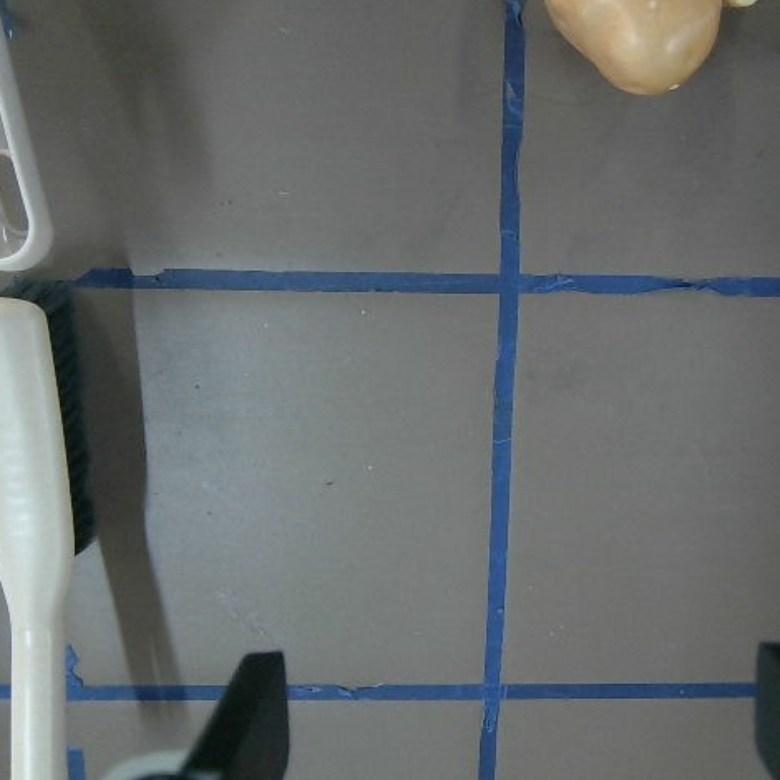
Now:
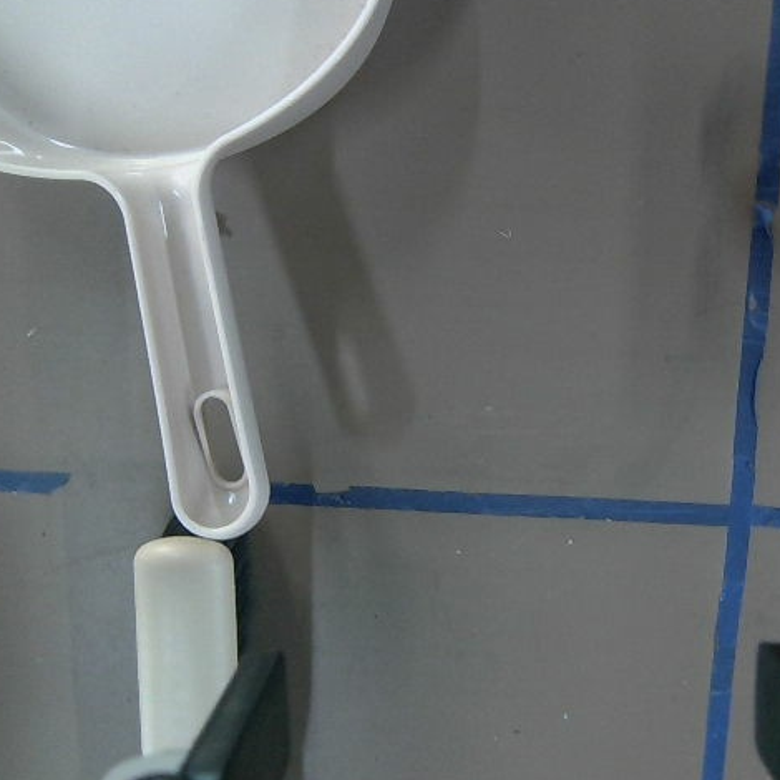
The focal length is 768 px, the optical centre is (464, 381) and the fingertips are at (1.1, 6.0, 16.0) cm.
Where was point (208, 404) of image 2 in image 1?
out of view
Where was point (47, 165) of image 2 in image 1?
out of view
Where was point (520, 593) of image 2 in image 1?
[322, 360]
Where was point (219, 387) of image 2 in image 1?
[4, 146]
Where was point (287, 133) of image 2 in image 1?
out of view
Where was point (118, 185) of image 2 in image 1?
out of view
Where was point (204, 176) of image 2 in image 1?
out of view
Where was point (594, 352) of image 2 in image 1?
[373, 139]
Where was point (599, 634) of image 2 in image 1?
[395, 394]
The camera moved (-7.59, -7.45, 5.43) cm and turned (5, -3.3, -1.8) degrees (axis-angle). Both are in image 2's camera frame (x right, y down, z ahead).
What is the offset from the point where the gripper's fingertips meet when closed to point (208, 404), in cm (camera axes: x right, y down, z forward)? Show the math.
Match in image 1: out of view, so can't triangulate
Depth by eye ≈ 28.4 cm
Right of the camera = (x - centre x) * depth / focal length = (208 - 464) * 28.4 / 768 = -9.5 cm
Down from the camera = (y - centre y) * depth / focal length = (404 - 381) * 28.4 / 768 = 0.9 cm
From the fingertips = (right, down, depth) - fingertips = (-9.5, 0.9, 28.4) - (1.1, 6.0, 16.0) = (-10.6, -5.1, 12.4) cm
Would closing now pinch that exact spot? no
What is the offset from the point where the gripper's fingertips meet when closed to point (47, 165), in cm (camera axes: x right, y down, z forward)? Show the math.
Match in image 1: out of view, so can't triangulate
Depth by eye ≈ 26.8 cm
Right of the camera = (x - centre x) * depth / focal length = (47 - 464) * 26.8 / 768 = -14.6 cm
Down from the camera = (y - centre y) * depth / focal length = (165 - 381) * 26.8 / 768 = -7.5 cm
From the fingertips = (right, down, depth) - fingertips = (-14.6, -7.5, 26.8) - (1.1, 6.0, 16.0) = (-15.7, -13.5, 10.8) cm
Would closing now pinch that exact spot? no
